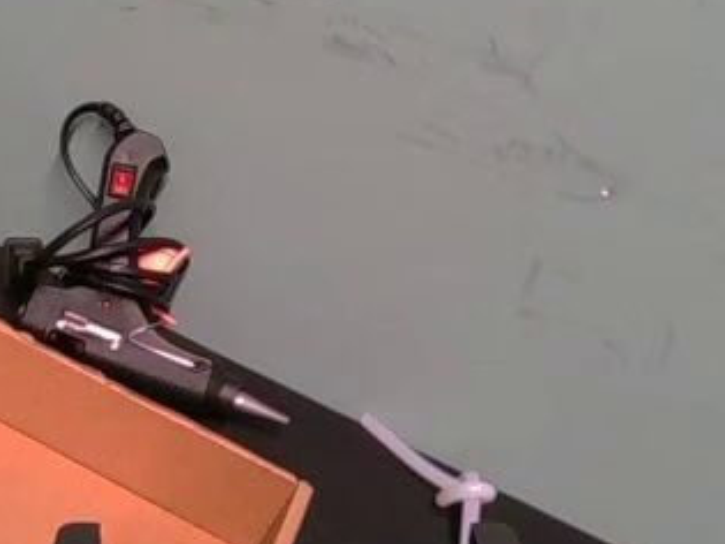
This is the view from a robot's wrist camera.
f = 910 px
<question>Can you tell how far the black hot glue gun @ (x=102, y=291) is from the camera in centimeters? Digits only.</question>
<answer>39.1</answer>
